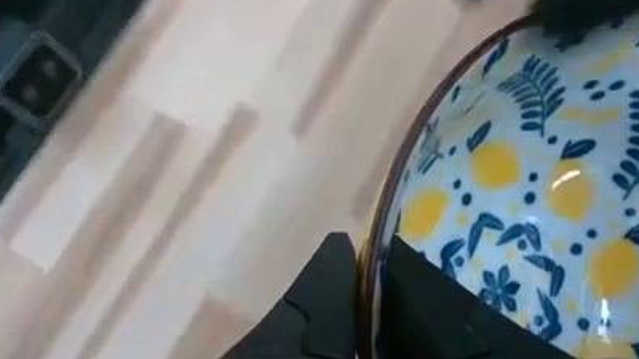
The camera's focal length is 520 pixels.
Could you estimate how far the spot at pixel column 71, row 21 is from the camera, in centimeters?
32.8

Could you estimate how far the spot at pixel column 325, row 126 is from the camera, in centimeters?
30.1

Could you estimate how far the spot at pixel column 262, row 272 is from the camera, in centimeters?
27.8

